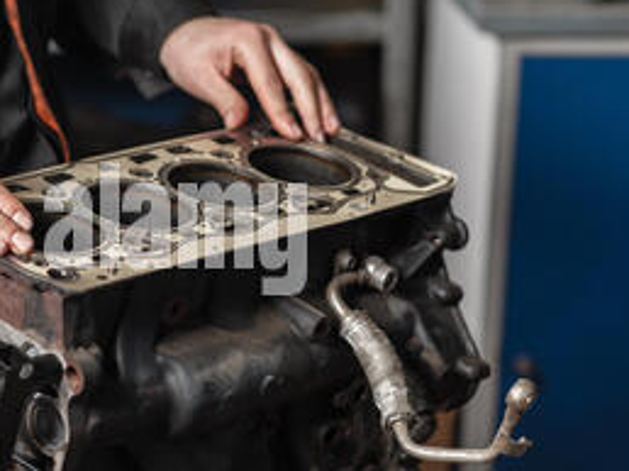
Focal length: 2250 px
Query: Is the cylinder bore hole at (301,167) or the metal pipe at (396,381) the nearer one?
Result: The metal pipe
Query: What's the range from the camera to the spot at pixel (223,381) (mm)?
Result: 1465 mm
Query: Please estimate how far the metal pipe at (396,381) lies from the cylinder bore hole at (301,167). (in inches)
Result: 11.4 in
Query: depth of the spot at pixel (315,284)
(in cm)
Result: 154.5 cm
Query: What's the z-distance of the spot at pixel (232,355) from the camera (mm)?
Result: 1479 mm
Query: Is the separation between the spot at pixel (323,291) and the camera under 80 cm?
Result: Nope
